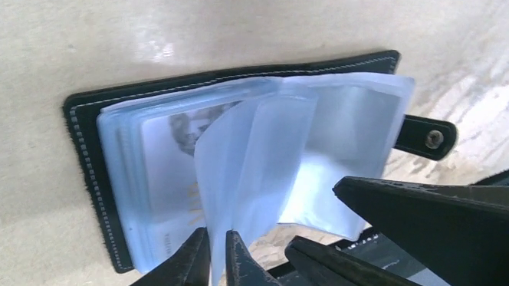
What lateral offset separates the black card holder seen at 84,105 from the gripper's fingertips? In mm, please.
45 mm left
How far must the end effector move forward until its tips are level with the black card holder seen at 84,105? In mm, please.
16 mm
